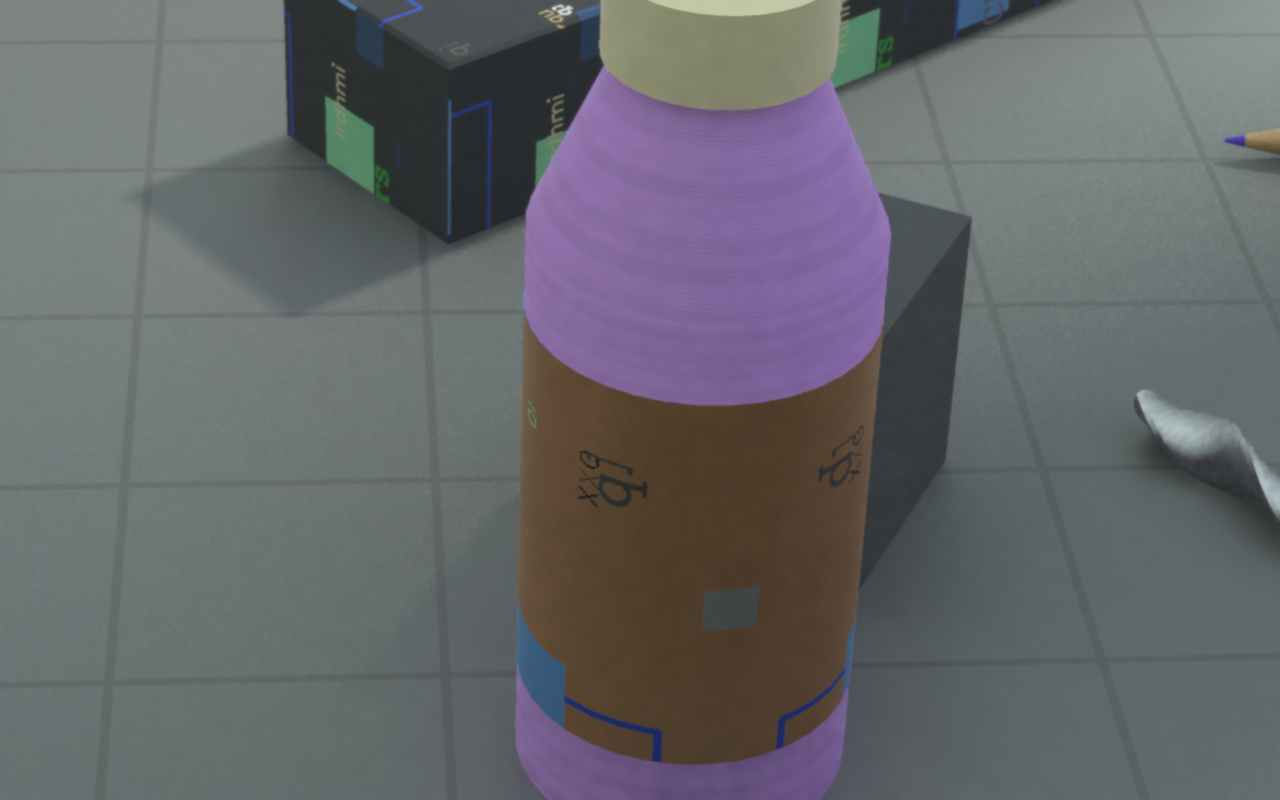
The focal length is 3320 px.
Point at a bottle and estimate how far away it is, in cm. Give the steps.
Location: (697, 412)
Opposite edges: (522, 396), (875, 403)
Size in pixels = √((875 - 522)² + (403 - 396)²) = 353 px
True size ≈ 4.7 cm
Distance from the camera = focal length × true size / size in pixels = 3320 × 4.7 / 353 = 44.2 cm
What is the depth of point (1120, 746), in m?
0.484
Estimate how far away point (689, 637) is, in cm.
44.2
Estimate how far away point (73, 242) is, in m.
0.588
